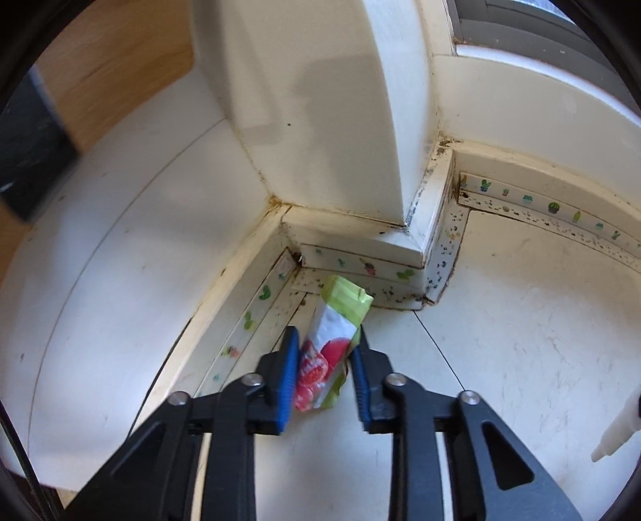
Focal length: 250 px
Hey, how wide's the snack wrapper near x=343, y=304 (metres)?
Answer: 0.020 m.
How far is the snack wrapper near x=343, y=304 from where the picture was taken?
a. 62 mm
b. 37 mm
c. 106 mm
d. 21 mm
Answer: c
